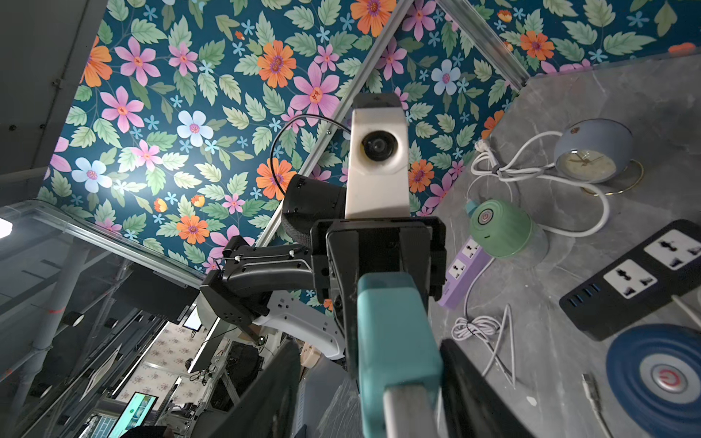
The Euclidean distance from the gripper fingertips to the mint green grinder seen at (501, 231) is 359 millimeters.
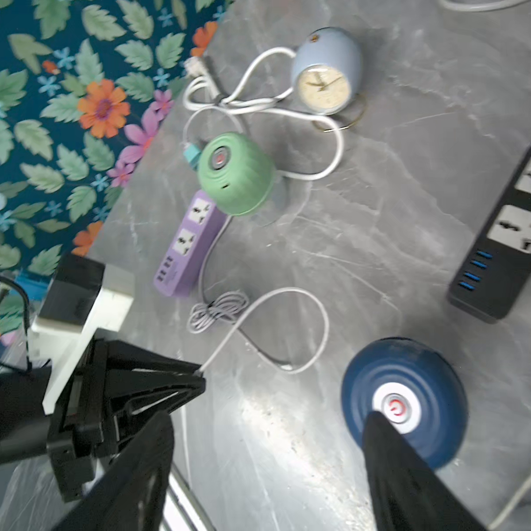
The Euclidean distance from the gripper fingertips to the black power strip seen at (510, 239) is 289 millimeters.
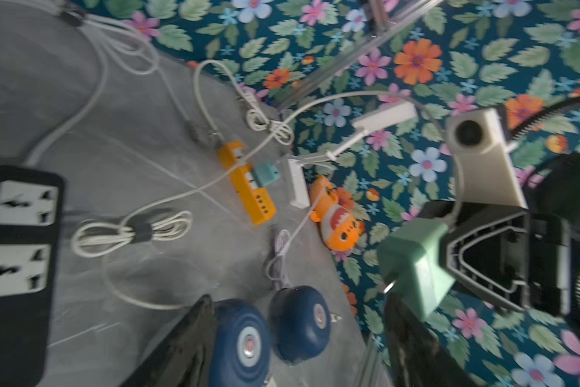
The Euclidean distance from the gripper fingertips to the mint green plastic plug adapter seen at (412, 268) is 72 millimeters.
